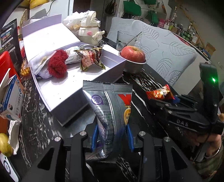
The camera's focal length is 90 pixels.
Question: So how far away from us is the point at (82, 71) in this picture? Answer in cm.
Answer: 24.6 cm

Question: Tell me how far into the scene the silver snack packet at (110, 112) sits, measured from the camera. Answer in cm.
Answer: 8.4 cm

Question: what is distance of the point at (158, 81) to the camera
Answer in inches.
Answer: 11.1 in

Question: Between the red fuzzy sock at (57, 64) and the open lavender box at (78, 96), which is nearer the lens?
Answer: the open lavender box

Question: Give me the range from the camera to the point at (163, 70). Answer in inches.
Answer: 14.9 in

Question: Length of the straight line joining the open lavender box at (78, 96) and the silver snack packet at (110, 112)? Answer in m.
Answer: 0.084 m

